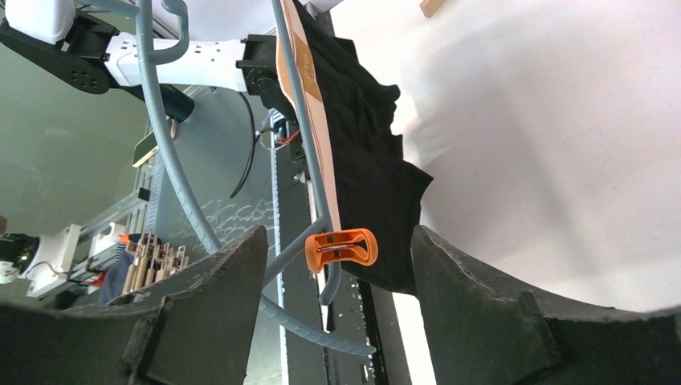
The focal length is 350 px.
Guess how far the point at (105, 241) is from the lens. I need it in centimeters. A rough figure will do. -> 80 centimeters.
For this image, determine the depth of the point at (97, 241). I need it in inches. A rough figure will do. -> 33 inches.
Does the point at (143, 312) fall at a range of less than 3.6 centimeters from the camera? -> No.
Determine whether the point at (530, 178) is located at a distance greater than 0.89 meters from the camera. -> No.
